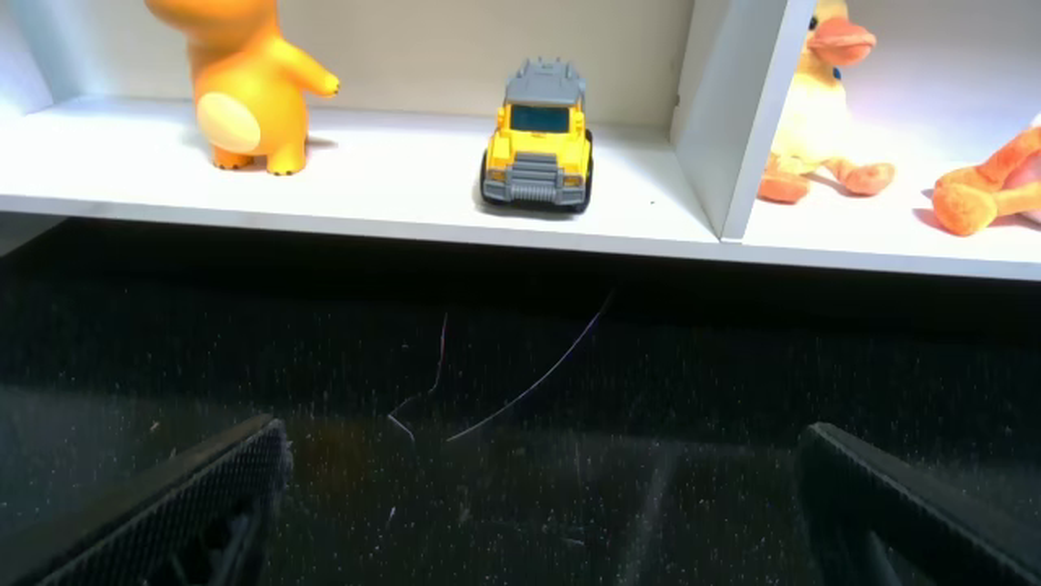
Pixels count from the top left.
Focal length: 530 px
If you listed the objects in the order a Hebrew reader scans a line, which comes last, the yellow duck plush or the yellow toy truck?
the yellow toy truck
Mirror the photo across its vertical centre line. From the yellow duck plush, which way is the yellow toy truck now, right or left?
right
